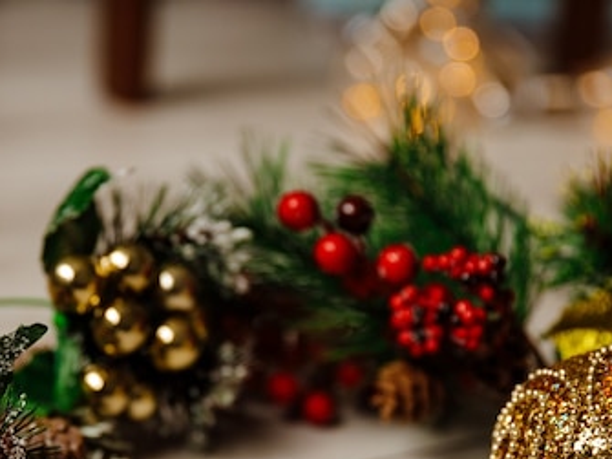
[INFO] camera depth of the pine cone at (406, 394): 714 millimetres
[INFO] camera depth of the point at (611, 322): 669 millimetres
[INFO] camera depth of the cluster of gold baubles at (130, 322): 680 millimetres
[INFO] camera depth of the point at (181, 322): 693 millimetres
